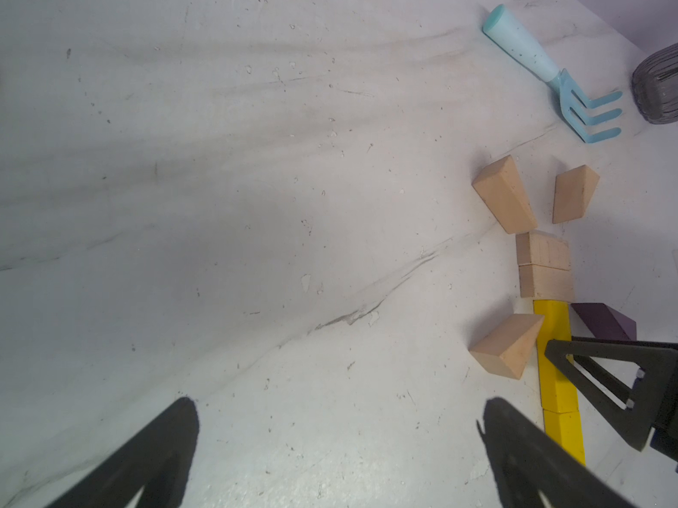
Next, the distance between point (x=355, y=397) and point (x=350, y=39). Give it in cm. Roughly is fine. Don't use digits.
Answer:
Twenty-six centimetres.
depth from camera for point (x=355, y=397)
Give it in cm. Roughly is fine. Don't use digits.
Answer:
Twenty centimetres.
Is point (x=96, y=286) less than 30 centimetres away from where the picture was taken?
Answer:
Yep.
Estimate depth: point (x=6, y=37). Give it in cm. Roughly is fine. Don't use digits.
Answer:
Fifteen centimetres.
